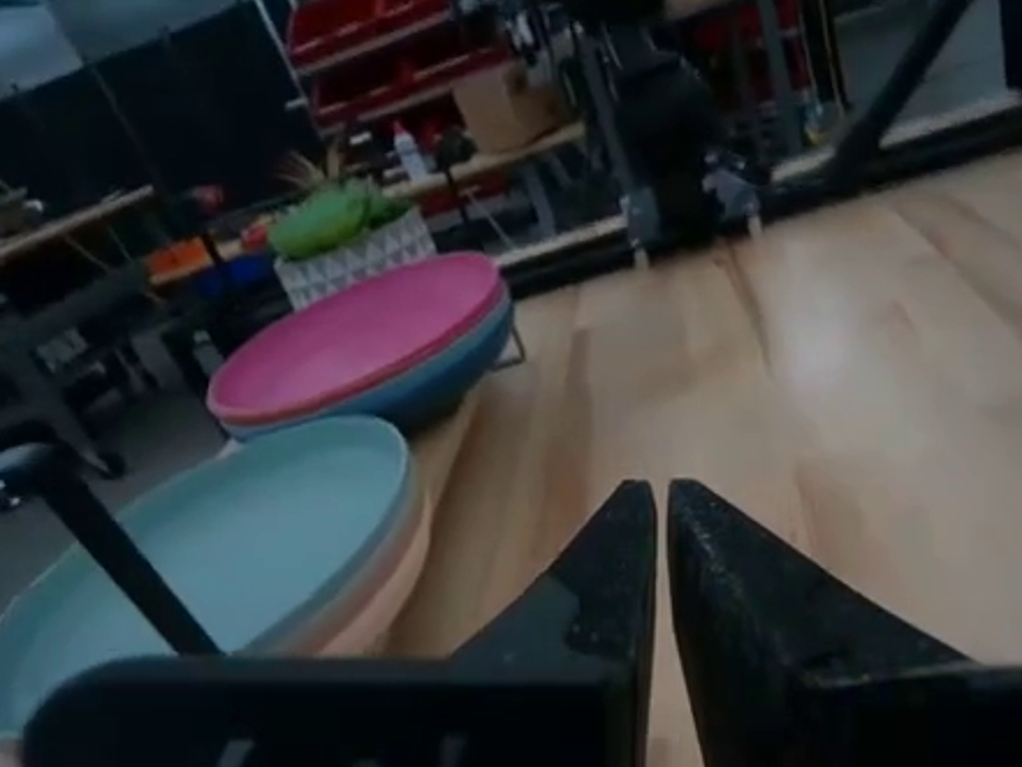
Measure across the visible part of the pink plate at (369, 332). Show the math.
True span ≈ 18.8 cm
Edge pixels: (210, 409), (498, 270)
Span in pixels = √((498 − 210)² + (409 − 270)²) = 320 px
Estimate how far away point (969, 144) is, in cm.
64.9
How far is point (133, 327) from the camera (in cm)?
347.9
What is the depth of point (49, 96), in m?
3.744
